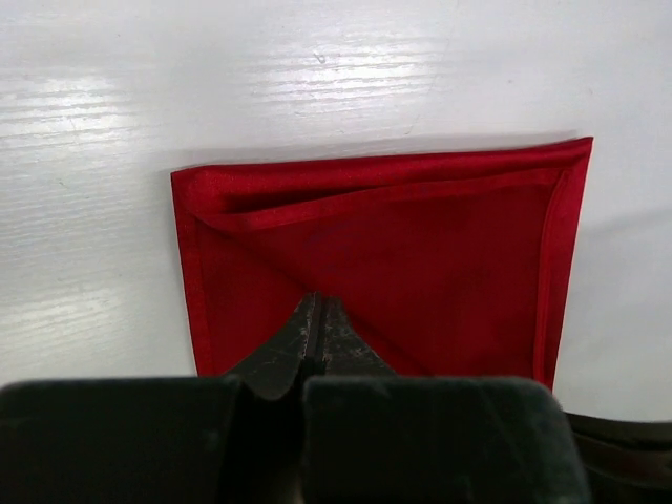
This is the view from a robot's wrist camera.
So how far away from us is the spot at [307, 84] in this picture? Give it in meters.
about 0.187 meters
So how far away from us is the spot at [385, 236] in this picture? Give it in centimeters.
about 21.9 centimeters
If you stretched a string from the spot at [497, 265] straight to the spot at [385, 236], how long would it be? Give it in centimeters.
about 8.5 centimeters
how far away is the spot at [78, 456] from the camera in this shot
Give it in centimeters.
about 3.0 centimeters
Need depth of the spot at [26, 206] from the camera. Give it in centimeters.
about 16.3 centimeters
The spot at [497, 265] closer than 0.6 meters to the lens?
yes
